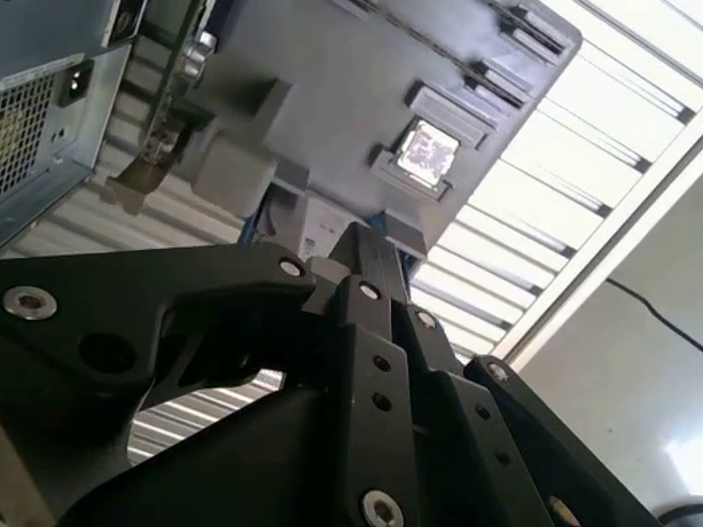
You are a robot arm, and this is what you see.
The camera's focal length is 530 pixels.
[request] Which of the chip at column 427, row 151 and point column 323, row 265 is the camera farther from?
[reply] Looks like the chip at column 427, row 151.
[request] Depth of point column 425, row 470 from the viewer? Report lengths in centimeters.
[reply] That's 8.2 cm.
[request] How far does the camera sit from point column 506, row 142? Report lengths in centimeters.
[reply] The camera is 35.2 cm from point column 506, row 142.
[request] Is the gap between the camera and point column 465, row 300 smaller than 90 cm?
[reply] yes
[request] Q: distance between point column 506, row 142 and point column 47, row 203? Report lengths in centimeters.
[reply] Close to 29.0 cm.
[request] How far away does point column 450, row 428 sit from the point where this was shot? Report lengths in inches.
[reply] Point column 450, row 428 sits about 3.4 in away.
